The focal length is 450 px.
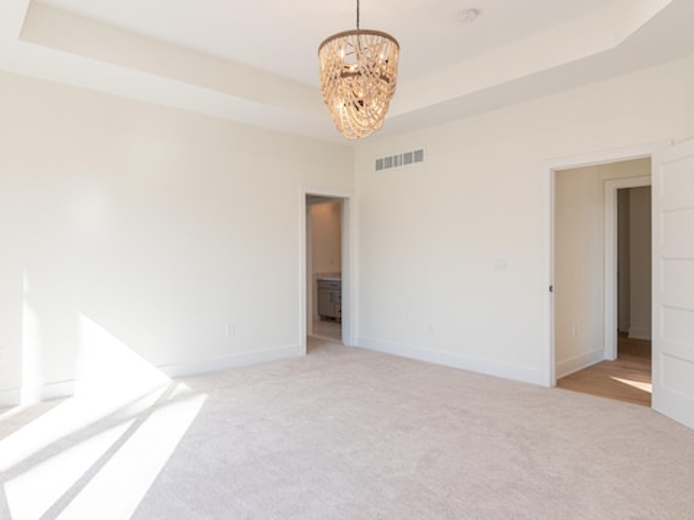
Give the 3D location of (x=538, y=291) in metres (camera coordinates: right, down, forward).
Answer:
(1.86, 0.30, 4.64)

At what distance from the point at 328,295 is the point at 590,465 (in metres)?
6.07

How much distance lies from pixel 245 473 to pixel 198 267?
2.62 meters

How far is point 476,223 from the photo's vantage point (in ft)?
16.7

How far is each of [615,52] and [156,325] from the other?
15.0 ft

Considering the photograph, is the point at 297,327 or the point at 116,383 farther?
the point at 297,327

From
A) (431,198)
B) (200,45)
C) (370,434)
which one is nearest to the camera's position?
(370,434)

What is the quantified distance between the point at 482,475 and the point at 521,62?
3311 mm

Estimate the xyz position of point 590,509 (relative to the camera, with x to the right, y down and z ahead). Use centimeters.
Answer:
(119, 123, 237)

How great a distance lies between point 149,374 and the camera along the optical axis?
14.1ft

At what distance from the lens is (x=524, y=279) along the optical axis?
4.74 metres

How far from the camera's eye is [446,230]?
5367mm

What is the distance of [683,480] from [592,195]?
3.53 meters

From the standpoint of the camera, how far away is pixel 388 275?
19.6ft

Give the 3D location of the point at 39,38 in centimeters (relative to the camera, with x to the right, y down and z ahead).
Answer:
(-223, -161, 311)

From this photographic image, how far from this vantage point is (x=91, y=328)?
394cm

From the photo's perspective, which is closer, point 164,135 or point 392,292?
point 164,135

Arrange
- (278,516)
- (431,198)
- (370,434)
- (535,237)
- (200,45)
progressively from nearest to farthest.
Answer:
(278,516)
(370,434)
(200,45)
(535,237)
(431,198)

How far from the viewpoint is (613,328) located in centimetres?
574

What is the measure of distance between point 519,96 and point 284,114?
2.34 metres

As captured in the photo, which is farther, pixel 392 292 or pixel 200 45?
pixel 392 292

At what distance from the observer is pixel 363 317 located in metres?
6.29

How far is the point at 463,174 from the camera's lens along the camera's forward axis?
5.20 meters
